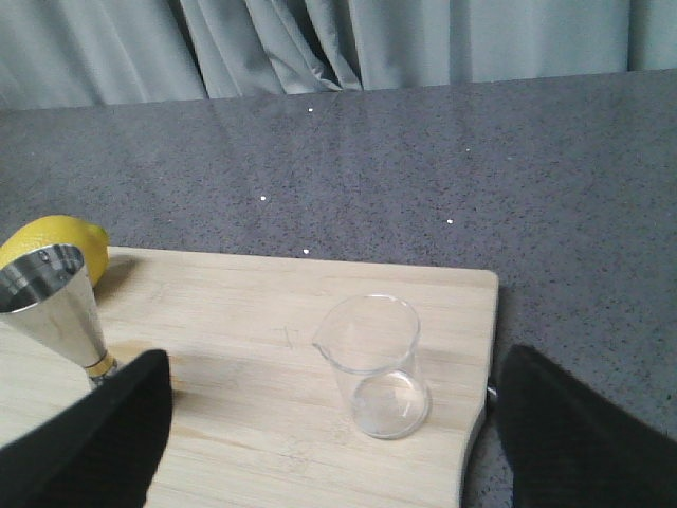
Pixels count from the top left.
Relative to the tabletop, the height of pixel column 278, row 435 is 1.8 centimetres.
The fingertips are 17.3 centimetres off the tabletop.
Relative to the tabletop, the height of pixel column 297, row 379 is 1.8 centimetres.
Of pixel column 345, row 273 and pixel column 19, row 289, pixel column 19, row 289 is higher.
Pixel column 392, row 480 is 1.8 centimetres above the tabletop.
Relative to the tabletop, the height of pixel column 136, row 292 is 1.9 centimetres.
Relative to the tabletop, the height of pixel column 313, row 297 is 1.9 centimetres.
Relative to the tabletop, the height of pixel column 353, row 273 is 1.9 centimetres.
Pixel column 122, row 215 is 0.0 centimetres above the tabletop.
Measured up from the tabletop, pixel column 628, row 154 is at 0.0 centimetres.
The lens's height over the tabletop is 27.0 centimetres.
